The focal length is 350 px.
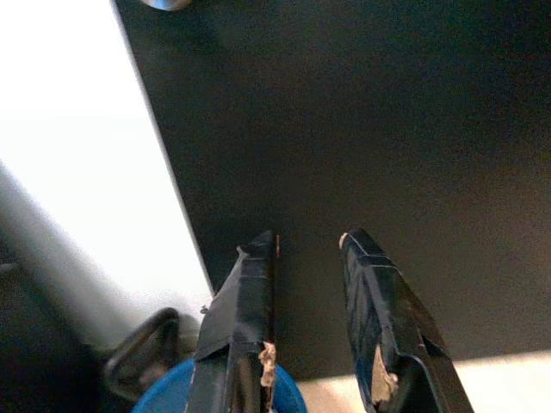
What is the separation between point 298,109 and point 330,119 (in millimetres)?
47

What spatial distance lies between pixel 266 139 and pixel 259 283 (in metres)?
0.439

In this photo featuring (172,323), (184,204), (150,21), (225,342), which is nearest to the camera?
(225,342)

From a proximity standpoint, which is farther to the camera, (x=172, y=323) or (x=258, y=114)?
(x=172, y=323)

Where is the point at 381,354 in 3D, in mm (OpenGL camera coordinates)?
(20, -30, -67)

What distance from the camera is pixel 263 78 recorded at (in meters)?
0.454

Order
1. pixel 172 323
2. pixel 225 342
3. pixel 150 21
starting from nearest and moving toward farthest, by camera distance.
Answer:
1. pixel 225 342
2. pixel 150 21
3. pixel 172 323

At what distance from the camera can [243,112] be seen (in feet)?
1.567

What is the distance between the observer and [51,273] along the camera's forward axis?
777mm

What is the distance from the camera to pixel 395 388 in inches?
2.54

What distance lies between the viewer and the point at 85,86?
0.565 m

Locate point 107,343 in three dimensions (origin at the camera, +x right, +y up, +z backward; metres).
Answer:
(-0.440, -0.371, -0.908)

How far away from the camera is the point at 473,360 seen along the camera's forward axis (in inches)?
31.96

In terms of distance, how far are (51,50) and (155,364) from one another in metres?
0.638

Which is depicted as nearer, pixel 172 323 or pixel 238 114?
pixel 238 114

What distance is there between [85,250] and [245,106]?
21.81 inches

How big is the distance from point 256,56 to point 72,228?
1.879 ft

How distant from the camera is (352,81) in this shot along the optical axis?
1.508ft

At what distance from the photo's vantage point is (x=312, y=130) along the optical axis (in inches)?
19.44

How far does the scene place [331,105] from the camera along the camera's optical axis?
0.476 m

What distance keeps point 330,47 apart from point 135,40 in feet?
0.788

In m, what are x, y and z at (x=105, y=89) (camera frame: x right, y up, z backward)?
(-0.277, 0.183, -0.567)

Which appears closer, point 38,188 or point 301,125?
point 301,125
